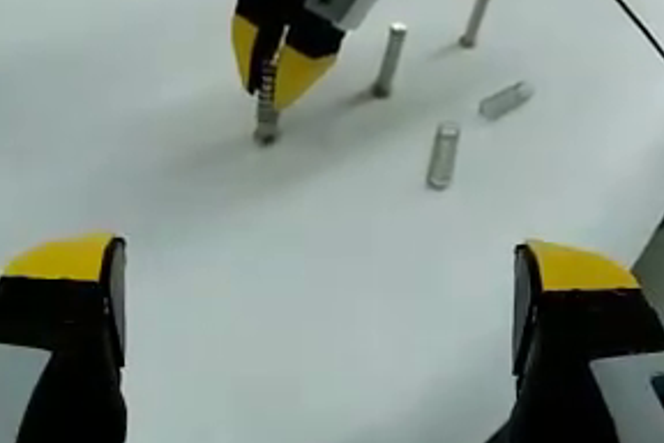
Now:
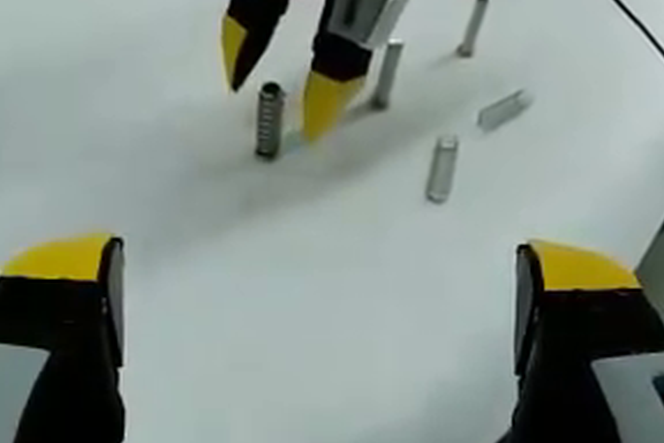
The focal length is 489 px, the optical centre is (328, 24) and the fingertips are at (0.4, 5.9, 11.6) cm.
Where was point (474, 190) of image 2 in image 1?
[475, 179]
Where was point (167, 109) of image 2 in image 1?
[168, 97]
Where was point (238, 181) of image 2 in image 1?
[238, 167]
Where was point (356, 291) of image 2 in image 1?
[355, 278]
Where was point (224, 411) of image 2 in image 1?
[224, 401]
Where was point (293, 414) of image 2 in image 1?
[292, 404]
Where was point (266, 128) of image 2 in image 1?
[265, 113]
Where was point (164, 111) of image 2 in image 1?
[166, 100]
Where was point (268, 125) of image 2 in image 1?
[267, 111]
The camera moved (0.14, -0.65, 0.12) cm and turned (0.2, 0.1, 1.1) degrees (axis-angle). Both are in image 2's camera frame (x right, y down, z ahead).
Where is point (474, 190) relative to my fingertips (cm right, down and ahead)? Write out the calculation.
Match in image 1: (475, 179)
Lens distortion: too large to triangulate
Depth ≈ 30.1 cm
Right of the camera ≈ 9.7 cm
Down from the camera ≈ 11.0 cm
From the fingertips = (right, down, depth) - fingertips = (9.7, 11.0, 30.1) - (0.4, 5.9, 11.6) = (9.3, 5.1, 18.5) cm
Between the fingers? no
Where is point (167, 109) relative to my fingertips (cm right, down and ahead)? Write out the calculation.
Match in image 1: (168, 97)
Lens distortion: small
With the camera's turn undone = (168, 97) rotated by (-0.2, -0.1, -1.1) degrees = (168, 102)
Parallax in y = 102 - 109 = -7 px, too small to triangulate
Depth ≈ 32.9 cm
Right of the camera ≈ -11.4 cm
Down from the camera ≈ 6.0 cm
From the fingertips = (right, down, depth) - fingertips = (-11.4, 6.0, 32.9) - (0.4, 5.9, 11.6) = (-11.8, 0.1, 21.3) cm
Between the fingers? no
